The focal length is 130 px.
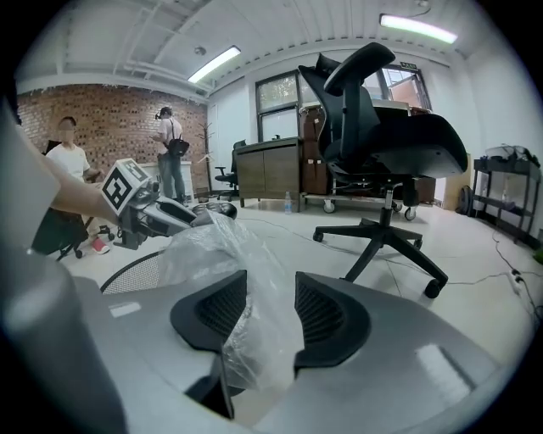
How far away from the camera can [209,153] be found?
2.78 metres

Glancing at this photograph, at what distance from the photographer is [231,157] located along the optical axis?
2.63 meters

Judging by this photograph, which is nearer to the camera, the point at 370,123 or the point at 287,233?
the point at 370,123

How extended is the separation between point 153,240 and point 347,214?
1.74 metres

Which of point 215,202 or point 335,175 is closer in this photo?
point 335,175

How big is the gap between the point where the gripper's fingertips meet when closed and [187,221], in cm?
23.6

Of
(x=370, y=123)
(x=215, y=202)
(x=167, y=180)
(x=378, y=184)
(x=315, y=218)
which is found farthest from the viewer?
(x=215, y=202)

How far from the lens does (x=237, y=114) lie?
7.562 ft

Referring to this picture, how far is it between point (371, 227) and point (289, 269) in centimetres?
41.6

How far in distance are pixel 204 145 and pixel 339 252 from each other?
11.528ft

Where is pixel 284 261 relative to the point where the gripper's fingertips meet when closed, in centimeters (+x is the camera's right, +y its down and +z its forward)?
(7.3, 17.1, 46.8)

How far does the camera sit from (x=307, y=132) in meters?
1.06

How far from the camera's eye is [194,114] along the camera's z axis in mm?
2355

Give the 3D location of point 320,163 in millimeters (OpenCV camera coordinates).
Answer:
(462, -469, 1099)

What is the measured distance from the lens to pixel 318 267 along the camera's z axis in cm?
51.3

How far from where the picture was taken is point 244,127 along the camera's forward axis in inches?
91.16

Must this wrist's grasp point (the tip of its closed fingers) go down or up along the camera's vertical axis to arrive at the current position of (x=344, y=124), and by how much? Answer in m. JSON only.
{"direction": "up", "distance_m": 0.305}

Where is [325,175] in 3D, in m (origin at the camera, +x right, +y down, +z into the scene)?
(0.514, -0.354, 1.119)

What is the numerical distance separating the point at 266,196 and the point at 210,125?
276.6 cm

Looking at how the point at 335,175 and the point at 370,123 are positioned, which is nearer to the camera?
the point at 370,123

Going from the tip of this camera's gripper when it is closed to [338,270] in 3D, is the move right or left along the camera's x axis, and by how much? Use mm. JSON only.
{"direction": "right", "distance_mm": 296}

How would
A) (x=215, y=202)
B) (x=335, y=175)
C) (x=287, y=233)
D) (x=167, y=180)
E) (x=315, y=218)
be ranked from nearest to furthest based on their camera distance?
1. (x=335, y=175)
2. (x=287, y=233)
3. (x=315, y=218)
4. (x=167, y=180)
5. (x=215, y=202)

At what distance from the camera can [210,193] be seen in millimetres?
2976

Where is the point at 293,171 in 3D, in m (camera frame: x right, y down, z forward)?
(0.229, -0.411, 1.204)

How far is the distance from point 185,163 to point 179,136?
1.862 ft

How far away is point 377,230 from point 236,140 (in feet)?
9.38

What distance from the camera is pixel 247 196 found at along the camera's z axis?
155.0 cm
